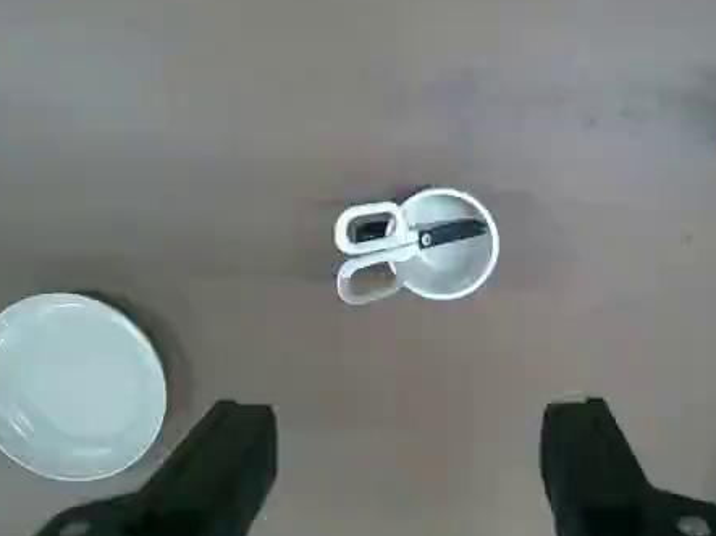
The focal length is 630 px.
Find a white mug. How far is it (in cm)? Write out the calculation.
Location: (442, 273)
Opposite edges: (414, 193), (419, 293)
Size in the image = √((419 - 414)² + (293 - 193)²) = 100 px
Actual size ≈ 9.1 cm
Distance = focal length · actual size / size in the image = 630 · 9.1 / 100 = 57.3 cm
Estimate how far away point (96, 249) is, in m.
0.62
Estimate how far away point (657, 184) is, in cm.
59.9
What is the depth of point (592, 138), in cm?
59.5
